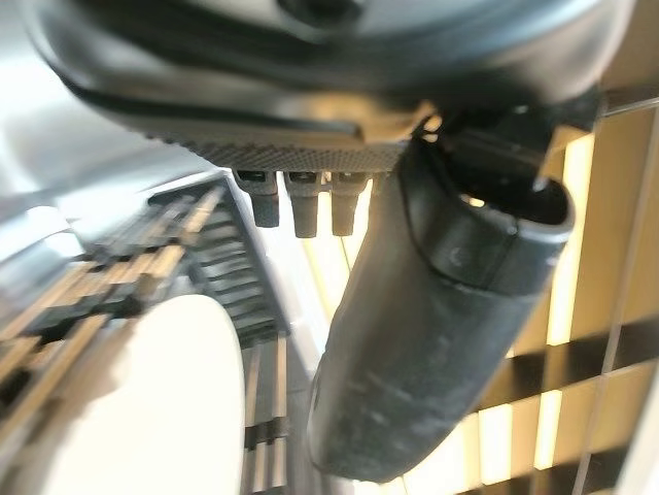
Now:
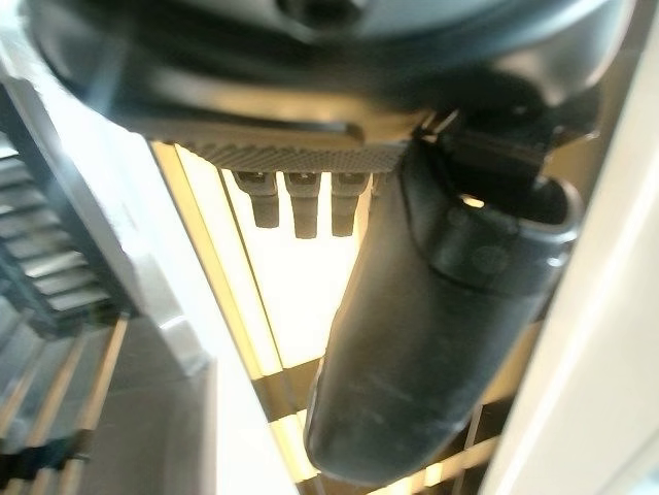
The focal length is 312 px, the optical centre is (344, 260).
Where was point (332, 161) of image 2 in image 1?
on the gripper
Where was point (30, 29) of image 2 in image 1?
on the gripper
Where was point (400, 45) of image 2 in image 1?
on the gripper
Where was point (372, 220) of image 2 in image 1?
on the gripper
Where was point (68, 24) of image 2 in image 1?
on the gripper
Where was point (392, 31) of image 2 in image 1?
on the gripper
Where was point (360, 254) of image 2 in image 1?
on the gripper
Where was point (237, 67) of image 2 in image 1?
on the gripper
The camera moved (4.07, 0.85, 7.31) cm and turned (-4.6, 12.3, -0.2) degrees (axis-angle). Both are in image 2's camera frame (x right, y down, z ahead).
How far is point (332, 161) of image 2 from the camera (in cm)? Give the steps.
Same point in image 1: it moves with the camera, so can't triangulate
Depth ≈ 8.0 cm
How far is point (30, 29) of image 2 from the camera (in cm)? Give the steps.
Same point in image 1: it moves with the camera, so can't triangulate
Depth ≈ 4.2 cm
